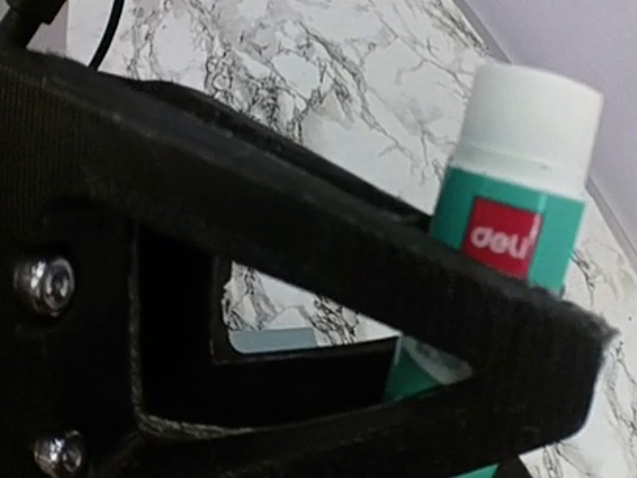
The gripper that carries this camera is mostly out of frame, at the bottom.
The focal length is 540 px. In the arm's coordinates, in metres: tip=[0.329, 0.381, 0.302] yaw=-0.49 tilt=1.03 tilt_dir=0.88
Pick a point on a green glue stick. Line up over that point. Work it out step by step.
Green glue stick: pixel (509, 207)
Going straight down, the gripper lands at: (379, 466)
Error right in the picture ≈ -0.002 m
Error up in the picture ≈ 0.026 m
Picture right, in the arm's axes = (cos(yaw), sin(yaw)) = (cos(-0.49), sin(-0.49)) = (0.882, -0.471)
Picture up, in the arm's axes = (-sin(yaw), cos(yaw)) = (0.471, 0.882)
Move = error right × picture right + error up × picture up = -0.002 × (0.882, -0.471) + 0.026 × (0.471, 0.882) = (0.010, 0.024) m
New position = tip + move = (0.329, 0.381) + (0.010, 0.024) = (0.339, 0.405) m
Distance to move = √(0.010² + 0.024²) = 0.026 m
Lined up before the move (within 0.02 m)? 0.026 ≥ 0.02, so no
